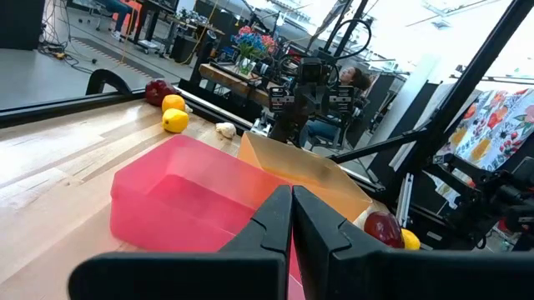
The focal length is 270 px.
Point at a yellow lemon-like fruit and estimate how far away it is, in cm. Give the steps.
Location: (175, 117)
Opposite edges: (163, 117), (187, 123)
Size in the image = √((187 − 163)² + (123 − 117)²) = 25 px
Actual size ≈ 5.1 cm
Depth = focal length × actual size ÷ size in the image = 270 × 5.1 ÷ 25 = 55.1 cm
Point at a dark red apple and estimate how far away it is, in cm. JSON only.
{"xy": [380, 226], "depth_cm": 49.9}
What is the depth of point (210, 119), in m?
0.764
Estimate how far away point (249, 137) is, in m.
0.580
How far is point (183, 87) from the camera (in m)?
1.758
